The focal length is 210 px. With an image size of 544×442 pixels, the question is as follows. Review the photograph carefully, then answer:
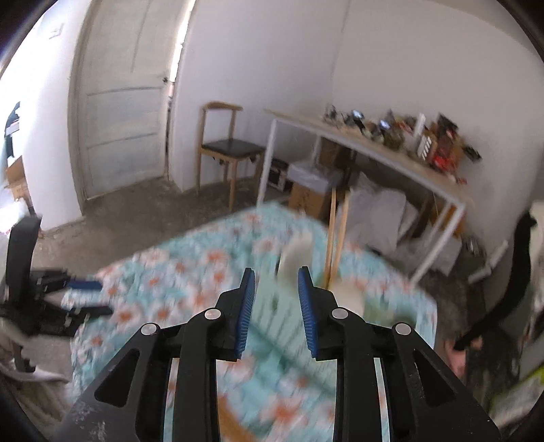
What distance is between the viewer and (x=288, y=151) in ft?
6.870

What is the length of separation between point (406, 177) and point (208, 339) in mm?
1906

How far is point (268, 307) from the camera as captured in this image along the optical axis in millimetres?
246

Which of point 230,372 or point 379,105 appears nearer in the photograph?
point 230,372

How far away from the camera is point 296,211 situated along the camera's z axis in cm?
138.6

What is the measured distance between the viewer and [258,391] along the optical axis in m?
0.200

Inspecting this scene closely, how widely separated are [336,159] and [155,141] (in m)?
1.498

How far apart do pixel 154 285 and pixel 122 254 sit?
2.724ft

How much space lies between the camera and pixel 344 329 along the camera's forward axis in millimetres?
65

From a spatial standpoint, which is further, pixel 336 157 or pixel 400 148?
pixel 336 157

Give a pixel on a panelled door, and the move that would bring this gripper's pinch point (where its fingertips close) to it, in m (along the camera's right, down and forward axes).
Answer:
(122, 98), offset (-1.088, -0.914, 0.830)

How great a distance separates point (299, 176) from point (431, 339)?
112.6 centimetres

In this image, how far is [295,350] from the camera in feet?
0.780

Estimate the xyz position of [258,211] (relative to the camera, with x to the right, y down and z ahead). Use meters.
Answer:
(-0.051, -0.034, 0.569)

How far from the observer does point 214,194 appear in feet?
5.013

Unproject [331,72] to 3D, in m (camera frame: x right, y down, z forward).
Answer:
(0.609, -1.697, 1.844)

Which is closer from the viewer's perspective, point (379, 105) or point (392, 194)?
point (392, 194)

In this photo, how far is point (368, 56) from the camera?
1.496 meters
